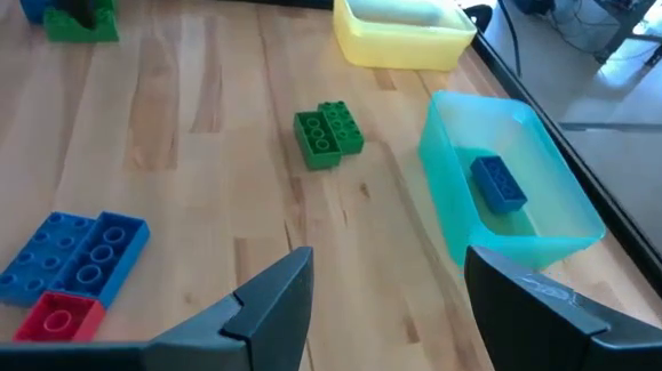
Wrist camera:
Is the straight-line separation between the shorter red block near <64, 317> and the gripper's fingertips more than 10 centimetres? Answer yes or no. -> yes
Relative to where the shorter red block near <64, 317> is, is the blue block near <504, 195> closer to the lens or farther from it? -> farther
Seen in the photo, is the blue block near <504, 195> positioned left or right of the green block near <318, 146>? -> right
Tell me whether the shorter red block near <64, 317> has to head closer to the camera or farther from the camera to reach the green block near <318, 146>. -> farther
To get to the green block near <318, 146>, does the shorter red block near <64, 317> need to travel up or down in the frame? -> up
